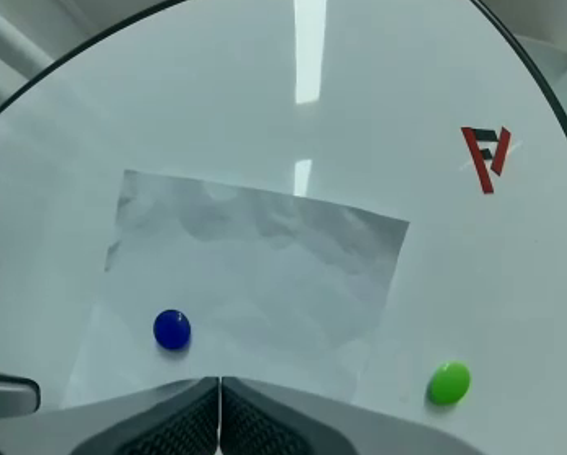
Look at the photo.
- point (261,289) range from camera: 16 centimetres.
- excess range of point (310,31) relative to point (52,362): 8 centimetres.
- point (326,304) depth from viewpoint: 16 centimetres.
